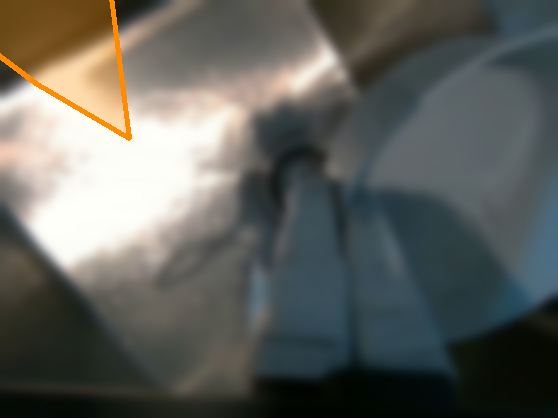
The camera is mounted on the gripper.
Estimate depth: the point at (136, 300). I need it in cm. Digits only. 41.5
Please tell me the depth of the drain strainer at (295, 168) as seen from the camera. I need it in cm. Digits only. 43.8
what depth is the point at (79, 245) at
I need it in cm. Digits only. 40.0
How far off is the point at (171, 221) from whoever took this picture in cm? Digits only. 41.3
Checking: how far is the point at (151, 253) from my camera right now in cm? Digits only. 41.2
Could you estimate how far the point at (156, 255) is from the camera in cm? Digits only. 41.3
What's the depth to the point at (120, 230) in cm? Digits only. 40.2
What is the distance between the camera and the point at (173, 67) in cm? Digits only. 39.8
